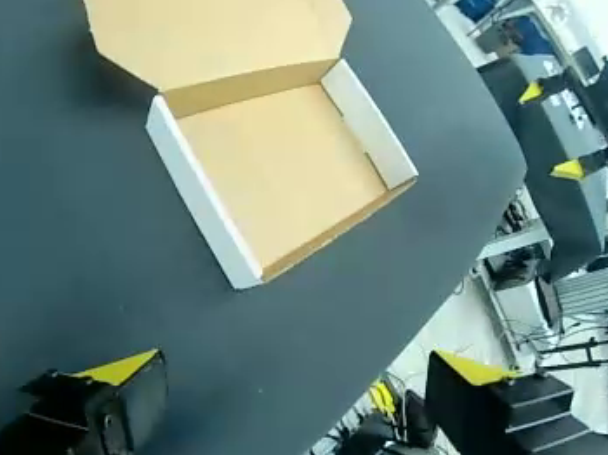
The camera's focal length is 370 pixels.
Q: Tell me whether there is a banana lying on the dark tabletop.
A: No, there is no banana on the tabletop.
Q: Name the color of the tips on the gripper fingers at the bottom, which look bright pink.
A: The tips are yellow, not bright pink.
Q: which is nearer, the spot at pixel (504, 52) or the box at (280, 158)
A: From the camera's viewpoint, the closer of the spot at pixel (504, 52) and the box at (280, 158) is the box at (280, 158).
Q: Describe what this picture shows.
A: An open, empty cardboard box with white outer sides sits on a dark tabletop, with black and yellow gripper parts at the bottom edge and a cluttered workspace at the right.
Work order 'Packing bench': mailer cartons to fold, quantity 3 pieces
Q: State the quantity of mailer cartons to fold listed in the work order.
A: 3 pieces
